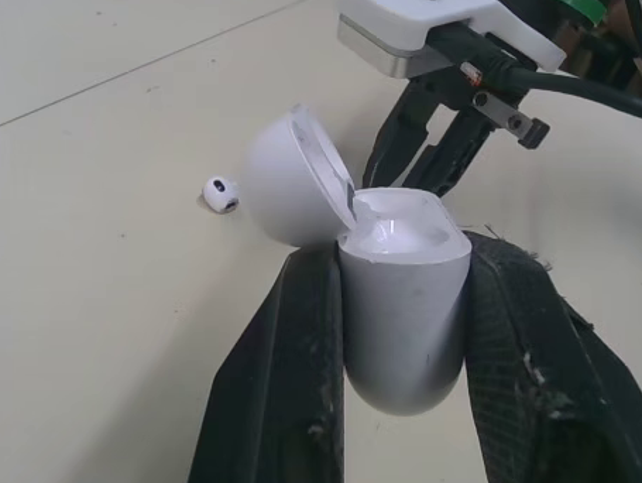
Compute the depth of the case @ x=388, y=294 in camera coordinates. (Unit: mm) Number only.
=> 80
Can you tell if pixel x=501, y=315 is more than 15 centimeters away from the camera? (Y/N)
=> N
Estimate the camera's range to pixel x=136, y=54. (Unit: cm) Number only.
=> 37.8
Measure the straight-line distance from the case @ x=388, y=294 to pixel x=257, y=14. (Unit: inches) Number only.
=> 18.9
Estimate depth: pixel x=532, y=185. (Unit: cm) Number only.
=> 37.4
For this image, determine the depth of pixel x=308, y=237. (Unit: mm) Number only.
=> 89
